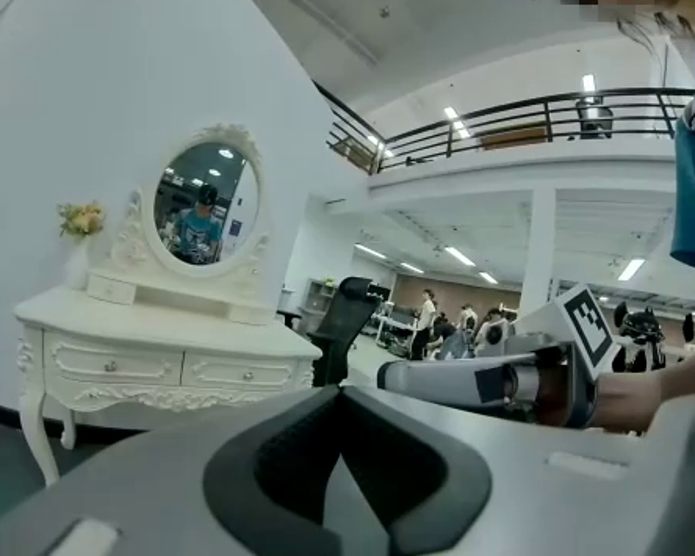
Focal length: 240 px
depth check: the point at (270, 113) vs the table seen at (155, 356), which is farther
The point at (270, 113) is farther.

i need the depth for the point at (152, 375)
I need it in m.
Roughly 0.521m from the viewpoint.

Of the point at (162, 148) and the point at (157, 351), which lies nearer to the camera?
The closer one is the point at (157, 351).

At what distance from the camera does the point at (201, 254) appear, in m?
I'd say 0.932m.

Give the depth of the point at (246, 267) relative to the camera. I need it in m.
1.043m or so.

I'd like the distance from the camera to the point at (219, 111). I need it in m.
About 0.835m from the camera.

